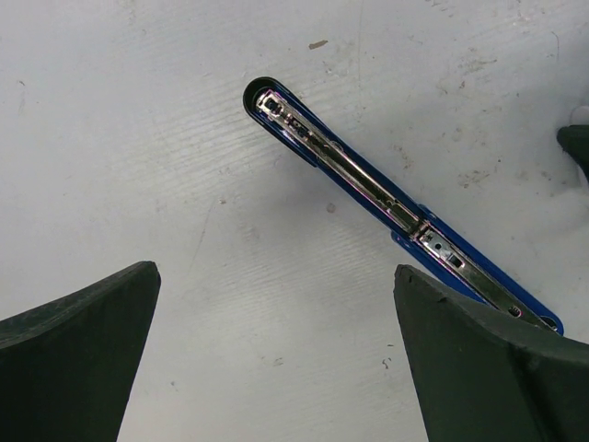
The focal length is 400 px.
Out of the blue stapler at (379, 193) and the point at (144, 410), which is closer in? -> blue stapler at (379, 193)
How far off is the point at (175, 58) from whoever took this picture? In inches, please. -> 10.5
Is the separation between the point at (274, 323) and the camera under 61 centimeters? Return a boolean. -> true
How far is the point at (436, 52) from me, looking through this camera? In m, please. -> 0.266
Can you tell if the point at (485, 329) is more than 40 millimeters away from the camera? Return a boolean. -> true
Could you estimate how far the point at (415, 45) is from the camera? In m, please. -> 0.265
